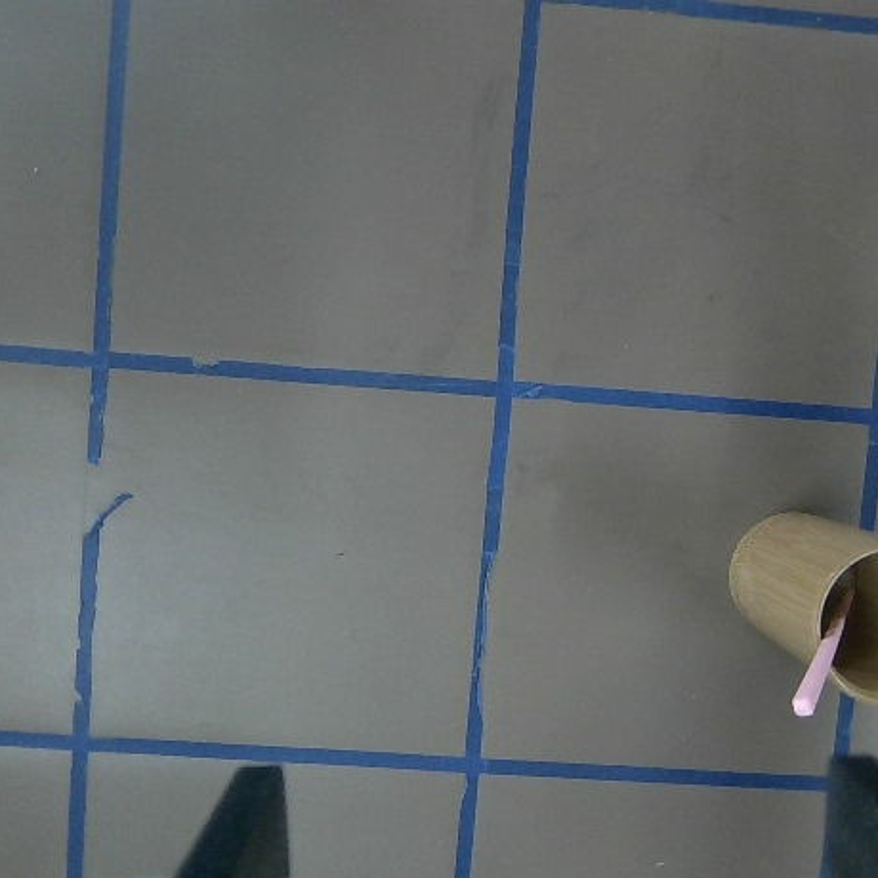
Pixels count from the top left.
The pale pink chopstick is located 0.229 m from the end effector's fingertips.
